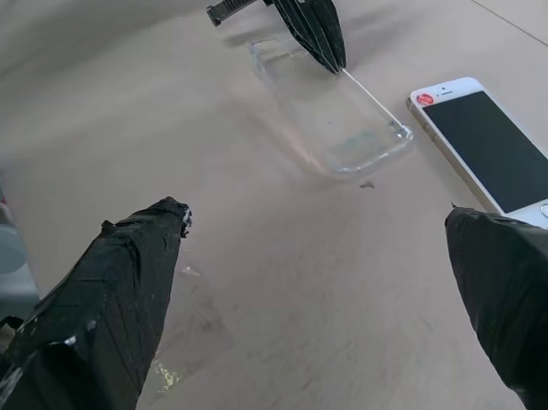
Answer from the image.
[request] Depth reading at the spot at 288,295 (cm)? Write numbers in words.
[reply] twenty centimetres
[request] Next, the distance between the spot at 288,295 and the spot at 283,277. (in cm) Write numbers in words.
[reply] one centimetre
[request] depth from camera for the spot at 283,277
(in cm) Write numbers in words.
[reply] twenty centimetres
[request] The spot at 507,32 or the spot at 337,240: which one is farther away from the camera?
[reply] the spot at 507,32
